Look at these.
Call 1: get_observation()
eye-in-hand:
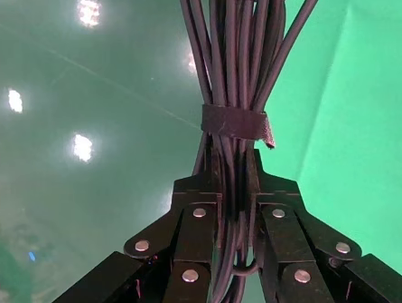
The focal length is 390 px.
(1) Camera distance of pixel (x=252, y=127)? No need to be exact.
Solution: 141 millimeters
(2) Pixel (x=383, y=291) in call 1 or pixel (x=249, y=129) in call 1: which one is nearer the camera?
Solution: pixel (x=383, y=291) in call 1
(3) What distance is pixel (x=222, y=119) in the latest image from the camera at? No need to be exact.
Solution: 141 millimeters
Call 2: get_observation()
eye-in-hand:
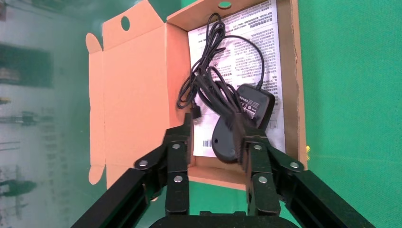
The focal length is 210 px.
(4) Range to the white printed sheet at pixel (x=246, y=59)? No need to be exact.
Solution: 259 millimeters
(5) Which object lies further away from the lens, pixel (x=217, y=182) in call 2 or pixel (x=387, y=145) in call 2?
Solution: pixel (x=217, y=182) in call 2
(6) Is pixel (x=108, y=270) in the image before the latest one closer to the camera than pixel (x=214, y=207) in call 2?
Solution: yes
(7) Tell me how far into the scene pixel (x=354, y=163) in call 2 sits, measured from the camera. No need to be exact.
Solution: 202 millimeters
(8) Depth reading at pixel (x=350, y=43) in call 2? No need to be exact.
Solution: 199 millimeters
